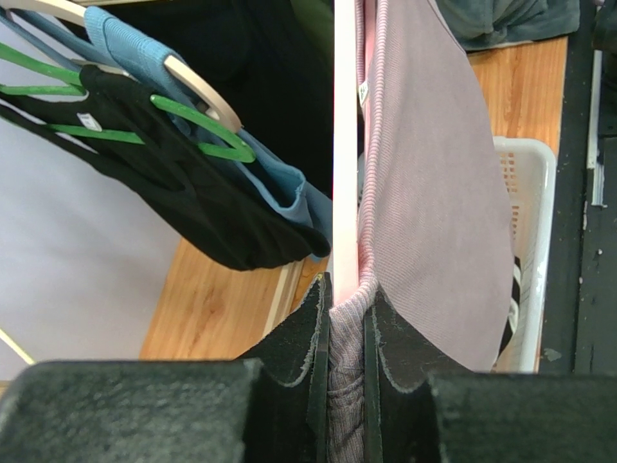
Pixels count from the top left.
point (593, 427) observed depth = 2.9cm
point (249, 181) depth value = 40.4cm
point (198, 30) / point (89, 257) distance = 46.9cm
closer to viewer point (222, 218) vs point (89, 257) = point (222, 218)
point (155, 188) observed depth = 51.2cm
